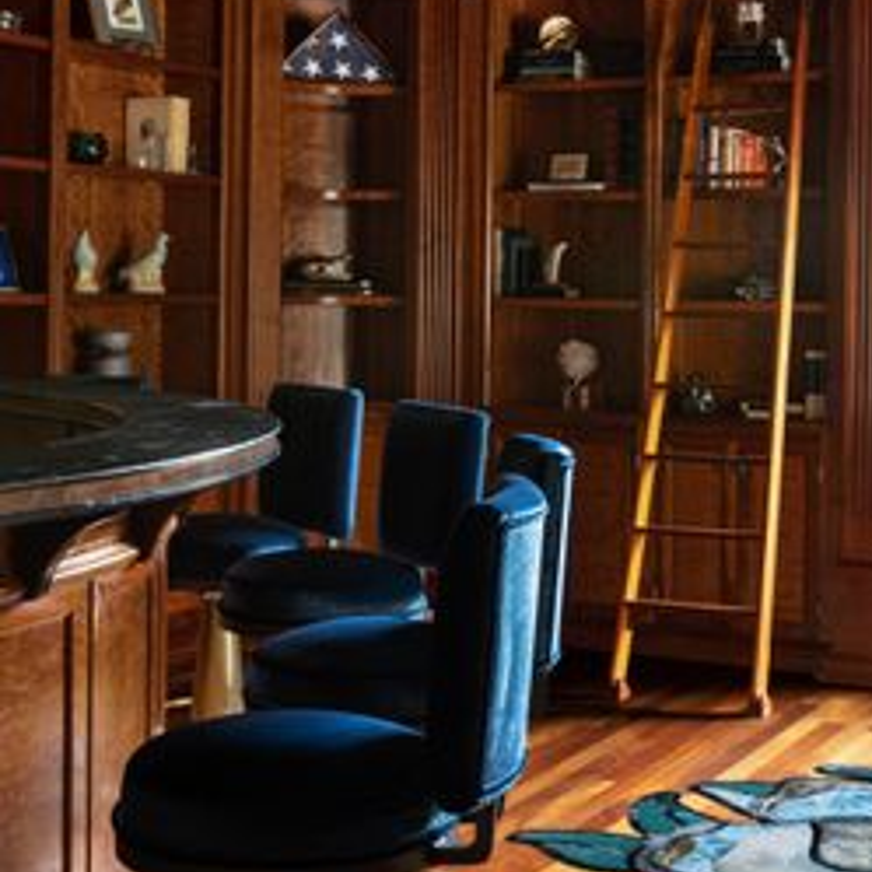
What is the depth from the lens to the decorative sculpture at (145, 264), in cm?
588.3
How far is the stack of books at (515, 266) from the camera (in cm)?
648.8
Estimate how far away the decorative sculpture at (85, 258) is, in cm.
567.6
